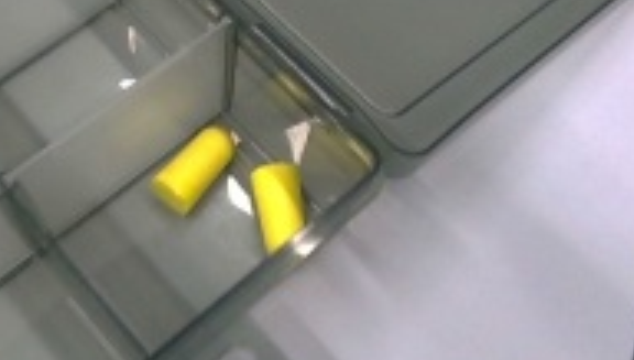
Is the camera closer to the surface at 246,259 than to the surface at 176,351?

nope

At what distance from the camera does the surface at 57,275 appear (centimetres)? Reply in plain English.

Approximately 17.3cm.

At what distance from the camera does the surface at 24,153 appear (centimetres)? Reply in plain English.

The surface at 24,153 sits about 18.6cm away.

Estimate how far from the lens the surface at 444,54 is. In centimetres, please. Reply in plain English.

The depth is 21.3cm.

Find the distance between the surface at 569,213 and the camera. In centimetres, please. Reply in plain English.

Around 20.4cm.

